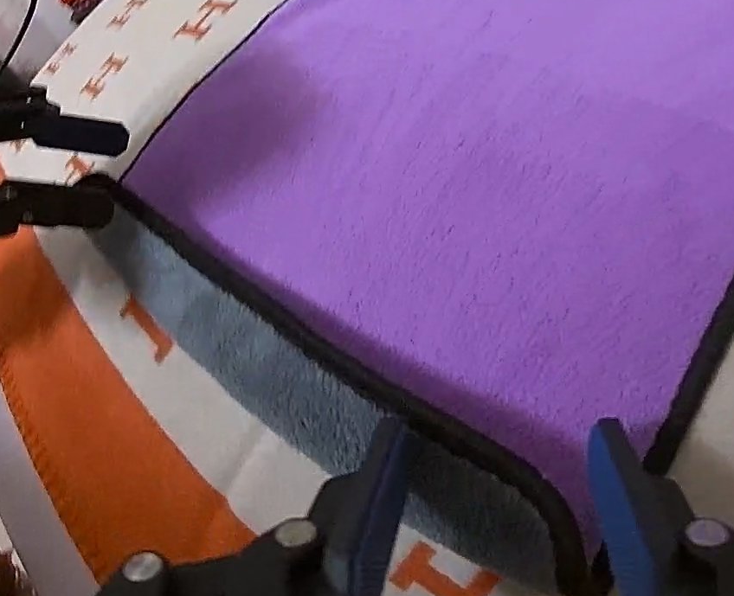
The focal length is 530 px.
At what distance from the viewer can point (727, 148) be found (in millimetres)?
145

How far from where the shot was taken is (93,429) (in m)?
0.216

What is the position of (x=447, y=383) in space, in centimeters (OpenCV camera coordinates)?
(2.3, 2.6, 15.5)

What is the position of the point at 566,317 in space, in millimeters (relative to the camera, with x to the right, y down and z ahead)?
(58, 6, 148)

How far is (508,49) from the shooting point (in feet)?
0.660

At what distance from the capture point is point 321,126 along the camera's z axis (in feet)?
0.735

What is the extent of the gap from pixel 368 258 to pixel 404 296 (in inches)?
0.84

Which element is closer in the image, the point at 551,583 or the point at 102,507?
the point at 551,583

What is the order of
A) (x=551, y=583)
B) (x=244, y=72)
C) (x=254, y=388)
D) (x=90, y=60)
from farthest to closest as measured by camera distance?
(x=90, y=60), (x=244, y=72), (x=254, y=388), (x=551, y=583)

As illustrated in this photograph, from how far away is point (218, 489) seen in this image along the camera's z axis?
17.7 centimetres

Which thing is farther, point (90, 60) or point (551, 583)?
point (90, 60)

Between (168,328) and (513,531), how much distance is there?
0.152 metres

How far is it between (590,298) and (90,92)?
41.7cm

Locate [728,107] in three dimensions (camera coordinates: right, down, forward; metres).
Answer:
(0.127, -0.071, 0.150)

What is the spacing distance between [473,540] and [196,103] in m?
0.261

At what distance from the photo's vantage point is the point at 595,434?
0.356 feet

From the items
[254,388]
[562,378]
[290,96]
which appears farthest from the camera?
[290,96]

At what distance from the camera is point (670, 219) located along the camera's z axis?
0.477 ft

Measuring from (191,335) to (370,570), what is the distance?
132mm

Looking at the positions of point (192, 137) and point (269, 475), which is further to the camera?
point (192, 137)

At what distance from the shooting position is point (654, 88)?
0.166 m

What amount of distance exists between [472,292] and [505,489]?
6.7 centimetres

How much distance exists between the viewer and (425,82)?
211 millimetres
